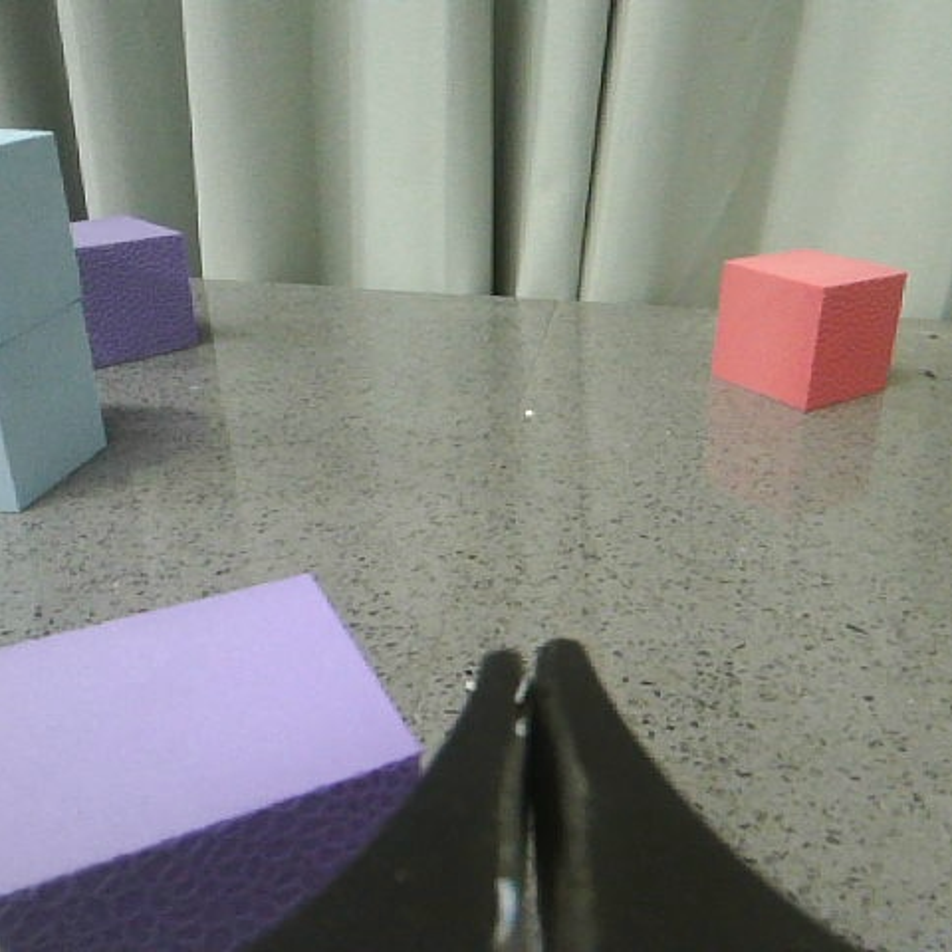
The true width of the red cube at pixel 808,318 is 8.3 cm.
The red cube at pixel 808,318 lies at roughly 44.6 cm from the camera.
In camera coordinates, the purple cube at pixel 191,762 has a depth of 15.0 cm.
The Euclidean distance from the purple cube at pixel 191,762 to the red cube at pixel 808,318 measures 36.2 cm.
